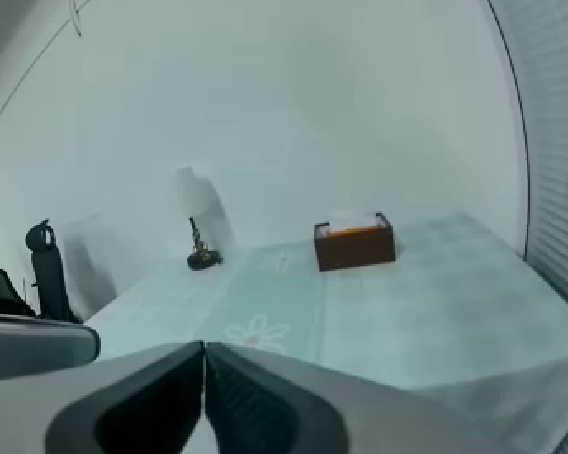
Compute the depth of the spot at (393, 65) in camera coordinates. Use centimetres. 71.1
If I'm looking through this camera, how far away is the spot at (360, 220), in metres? 0.688
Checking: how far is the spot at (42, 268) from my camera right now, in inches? 37.5
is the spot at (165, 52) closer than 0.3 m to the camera No
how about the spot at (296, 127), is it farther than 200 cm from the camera No
